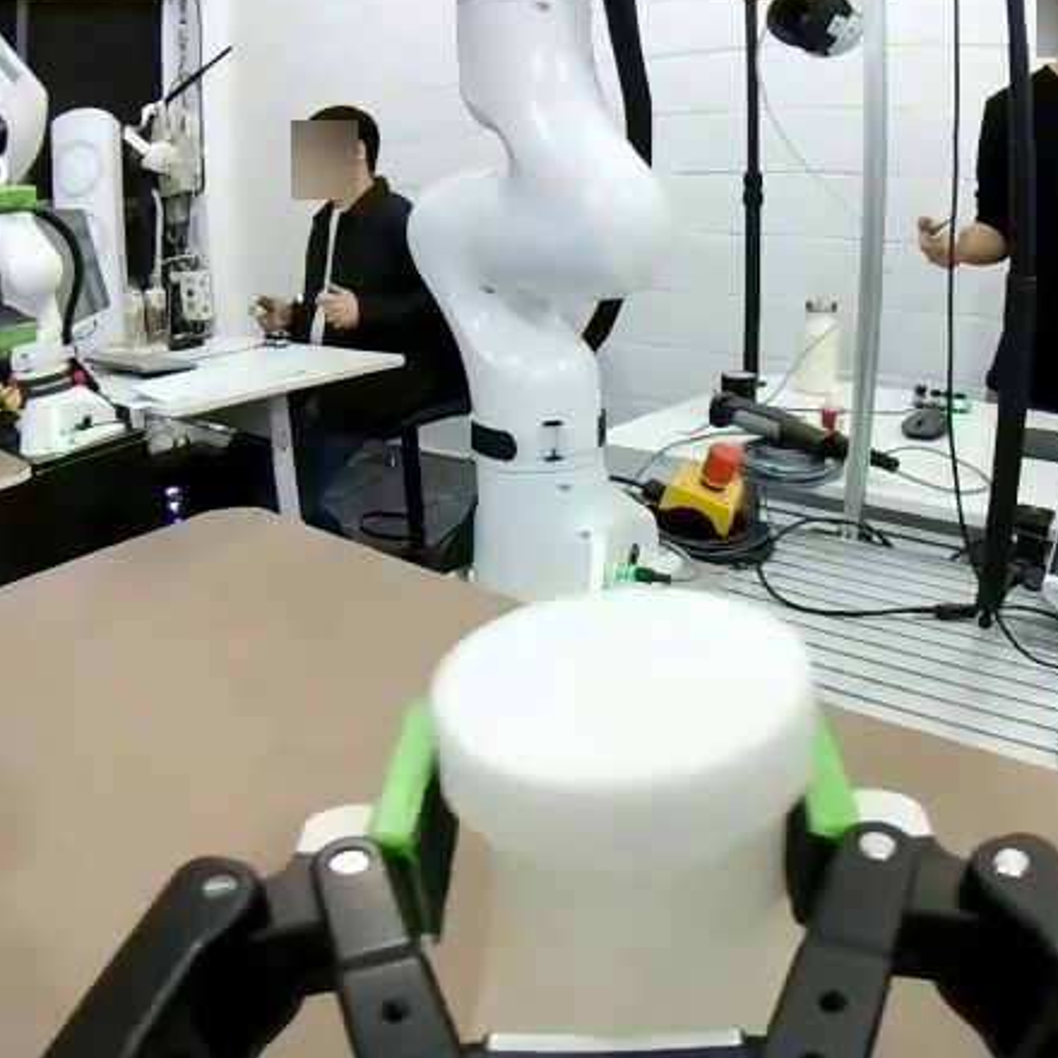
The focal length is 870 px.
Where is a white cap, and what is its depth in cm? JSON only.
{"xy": [626, 727], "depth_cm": 10.9}
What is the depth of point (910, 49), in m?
2.233
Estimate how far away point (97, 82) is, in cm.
371.5
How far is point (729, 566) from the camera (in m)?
0.890
